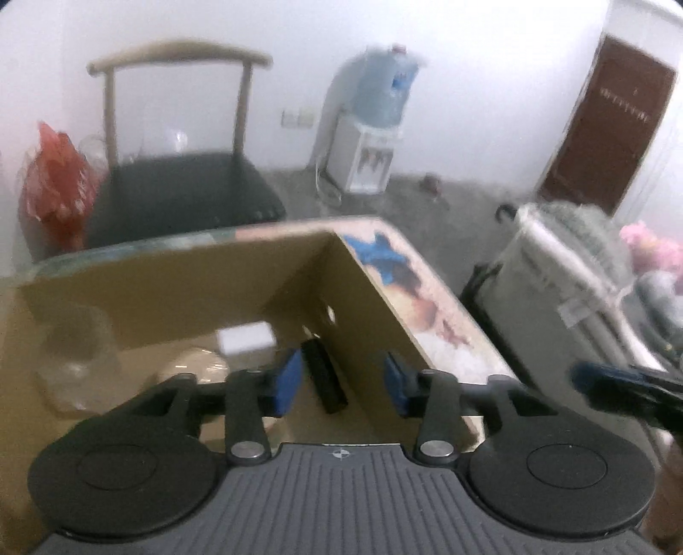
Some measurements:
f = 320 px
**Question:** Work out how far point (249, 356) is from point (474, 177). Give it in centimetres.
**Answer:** 220.4cm

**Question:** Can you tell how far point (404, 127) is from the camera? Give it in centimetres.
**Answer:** 157.3cm

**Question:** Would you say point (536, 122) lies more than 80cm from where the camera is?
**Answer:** yes

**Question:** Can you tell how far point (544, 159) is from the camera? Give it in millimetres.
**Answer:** 2147mm

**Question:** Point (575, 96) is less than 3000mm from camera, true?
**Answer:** yes

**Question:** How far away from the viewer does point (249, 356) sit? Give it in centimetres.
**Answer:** 24.9cm

